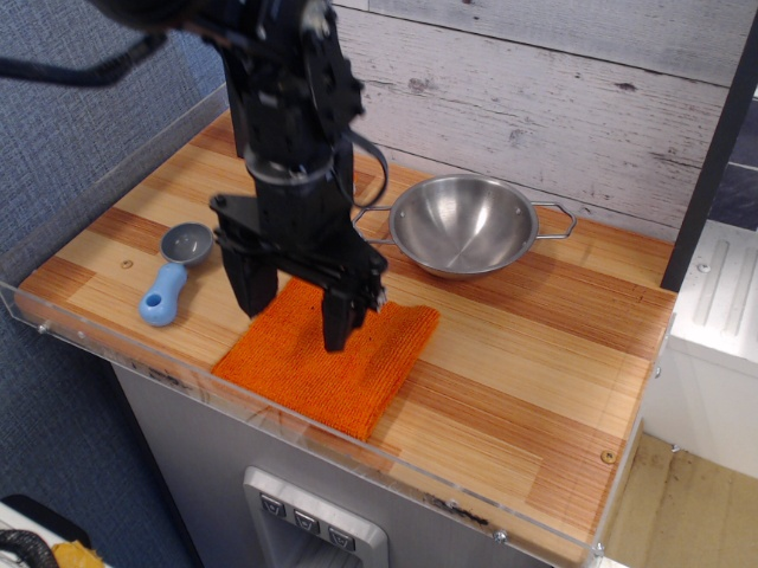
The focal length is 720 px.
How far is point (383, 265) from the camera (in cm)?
34.1
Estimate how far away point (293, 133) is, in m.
0.302
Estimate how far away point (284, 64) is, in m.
0.271
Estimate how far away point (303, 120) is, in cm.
30.1
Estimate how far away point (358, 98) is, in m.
0.322
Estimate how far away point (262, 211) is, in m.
0.345
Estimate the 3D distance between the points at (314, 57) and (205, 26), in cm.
5.2
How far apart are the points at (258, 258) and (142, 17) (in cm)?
18.3
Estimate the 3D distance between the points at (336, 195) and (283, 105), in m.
0.070
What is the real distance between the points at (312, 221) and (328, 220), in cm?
1.7
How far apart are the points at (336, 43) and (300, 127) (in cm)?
3.7
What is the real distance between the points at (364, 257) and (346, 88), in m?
0.080
